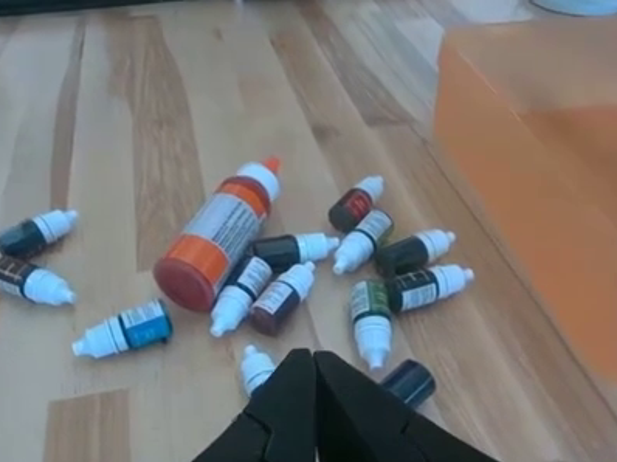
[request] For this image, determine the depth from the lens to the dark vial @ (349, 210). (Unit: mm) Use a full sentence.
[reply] The distance between the lens and the dark vial @ (349, 210) is 296 millimetres.
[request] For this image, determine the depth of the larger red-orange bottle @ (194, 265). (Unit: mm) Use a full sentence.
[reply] The distance between the lens and the larger red-orange bottle @ (194, 265) is 250 millimetres.
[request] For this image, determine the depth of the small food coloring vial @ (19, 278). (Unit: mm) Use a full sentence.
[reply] The distance between the lens and the small food coloring vial @ (19, 278) is 264 millimetres.
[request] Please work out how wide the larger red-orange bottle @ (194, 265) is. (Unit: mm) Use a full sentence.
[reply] Measured across, the larger red-orange bottle @ (194, 265) comes to 32 millimetres.
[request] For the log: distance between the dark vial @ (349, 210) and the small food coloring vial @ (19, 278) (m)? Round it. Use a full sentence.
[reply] Measured point to point, the dark vial @ (349, 210) and the small food coloring vial @ (19, 278) are 0.19 metres apart.
